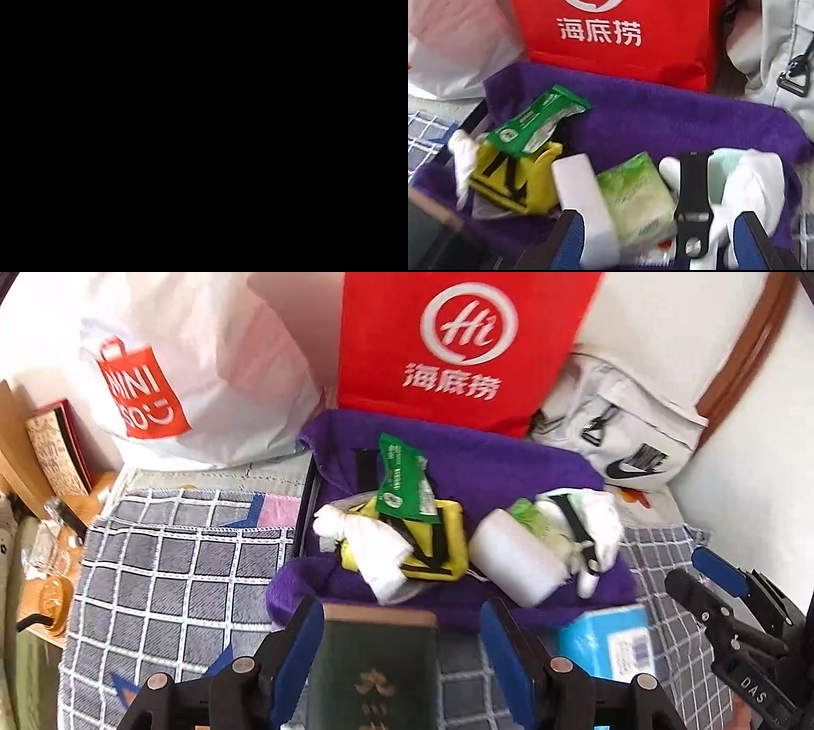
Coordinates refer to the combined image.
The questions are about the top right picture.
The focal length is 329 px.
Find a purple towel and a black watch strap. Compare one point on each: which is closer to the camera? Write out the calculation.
Purple towel: at (652, 112), depth ≈ 34.8 cm
Black watch strap: at (692, 198), depth ≈ 23.8 cm
Depths: 23.8 < 34.8
Answer: black watch strap
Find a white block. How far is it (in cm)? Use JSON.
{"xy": [583, 201], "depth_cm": 22.5}
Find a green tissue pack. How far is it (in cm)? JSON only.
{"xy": [639, 198], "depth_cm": 24.2}
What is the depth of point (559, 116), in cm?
32.6
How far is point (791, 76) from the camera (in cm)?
29.2
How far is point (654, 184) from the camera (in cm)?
25.1
